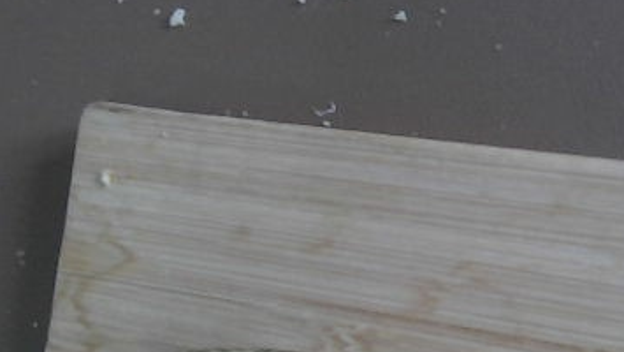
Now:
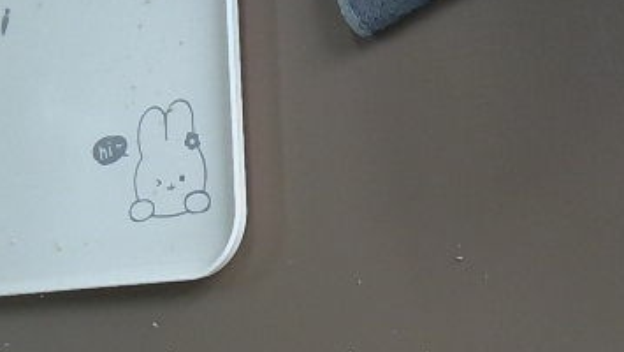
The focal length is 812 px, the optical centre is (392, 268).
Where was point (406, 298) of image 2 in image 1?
out of view
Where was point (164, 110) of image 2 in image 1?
out of view
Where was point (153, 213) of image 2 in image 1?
out of view
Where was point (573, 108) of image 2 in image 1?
out of view
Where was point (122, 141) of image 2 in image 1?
out of view
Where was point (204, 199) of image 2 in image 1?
out of view
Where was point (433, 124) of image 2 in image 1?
out of view
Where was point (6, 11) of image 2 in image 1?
out of view
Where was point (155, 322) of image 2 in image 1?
out of view
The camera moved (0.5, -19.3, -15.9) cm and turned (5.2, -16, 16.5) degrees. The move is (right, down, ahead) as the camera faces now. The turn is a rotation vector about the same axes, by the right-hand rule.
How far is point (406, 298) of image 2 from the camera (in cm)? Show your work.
In image 1: out of view, so can't triangulate
Depth by eye ≈ 37.1 cm
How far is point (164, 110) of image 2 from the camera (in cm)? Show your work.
In image 1: out of view, so can't triangulate
Depth by eye ≈ 44.9 cm
